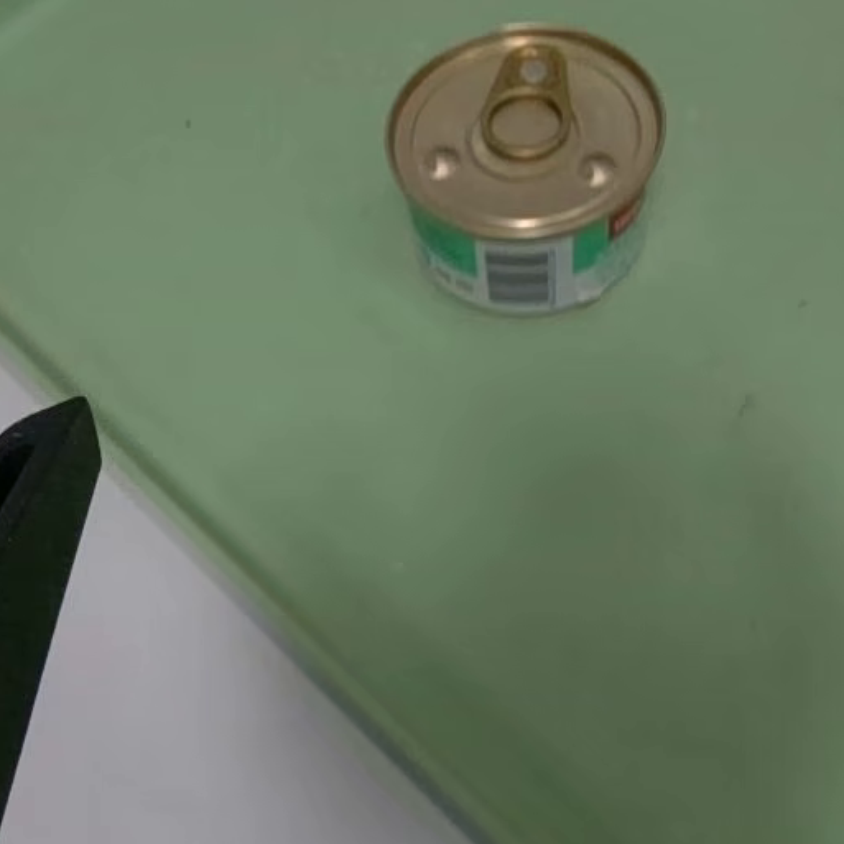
1. Do you know how wide the tin is in cm? Round it.
6 centimetres
